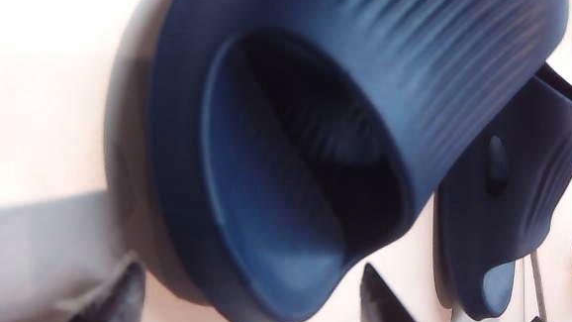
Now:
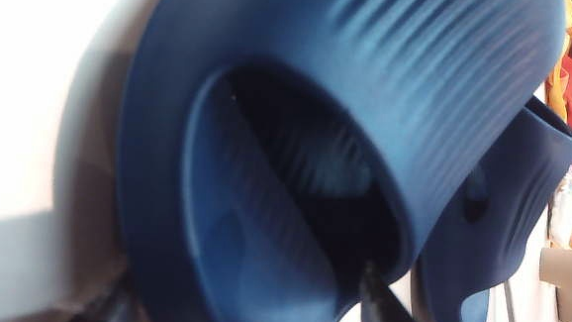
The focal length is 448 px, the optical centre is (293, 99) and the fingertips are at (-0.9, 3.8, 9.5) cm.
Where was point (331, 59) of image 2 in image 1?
[333, 28]
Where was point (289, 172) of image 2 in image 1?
[301, 138]
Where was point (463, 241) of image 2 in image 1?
[485, 214]
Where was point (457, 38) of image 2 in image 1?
[457, 10]
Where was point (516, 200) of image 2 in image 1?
[537, 175]
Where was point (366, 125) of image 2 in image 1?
[365, 87]
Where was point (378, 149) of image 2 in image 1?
[377, 109]
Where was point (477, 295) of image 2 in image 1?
[500, 269]
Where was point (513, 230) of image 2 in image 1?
[534, 204]
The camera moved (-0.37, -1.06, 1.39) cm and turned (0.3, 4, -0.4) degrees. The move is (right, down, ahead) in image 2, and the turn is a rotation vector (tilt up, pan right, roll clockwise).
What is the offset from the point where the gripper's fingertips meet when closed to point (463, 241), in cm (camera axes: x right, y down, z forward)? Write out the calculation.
Match in image 1: (485, 214)
Lens distortion: small
Corrected for the turn = (485, 214) rotated by (-0.3, -4, 0.4) degrees = (448, 215)
Disparity in y = 215 − 241 = -26 px
Pixels from centre = 215 − 99 = 116 px
Depth = (focal length × move down − pixels from centre × move ahead) ÷ disparity = (448 × (-1.06) − 116 × 1.39) ÷ (-26) = (-474.88 − 161.24) ÷ (-26) = -636.12 ÷ (-26) = 24.5 cm
Right of the camera = (x − centre x) × depth ÷ focal length = (463 − 293) × 24.5 ÷ 448 = 9.3 cm
Down from the camera = (y − centre y) × depth ÷ focal length = (241 − 99) × 24.5 ÷ 448 = 7.8 cm
Offset = (right, down, depth) − fingertips = (9.3, 7.8, 24.5) − (-0.9, 3.8, 9.5) = (10.2, 4.0, 15.0) cm
Between the fingers? no
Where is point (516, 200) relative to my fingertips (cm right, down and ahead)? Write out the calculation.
Match in image 1: (537, 175)
Lens distortion: small
Corrected for the turn = (537, 175) rotated by (-0.3, -4, 0.4) degrees = (498, 176)
Disparity in y = 176 − 200 = -24 px
Pixels from centre = 176 − 99 = 77 px
Depth = (focal length × move down − pixels from centre × move ahead) ÷ disparity = (448 × (-1.06) − 77 × 1.39) ÷ (-24) = (-474.88 − 107.03) ÷ (-24) = -581.91 ÷ (-24) = 24.2 cm
Right of the camera ≈ 11.9 cm
Down from the camera ≈ 5.4 cm
Offset = (right, down, depth) − fingertips = (11.9, 5.4, 24.2) − (-0.9, 3.8, 9.5) = (12.8, 1.6, 14.7) cm
Between the fingers? no
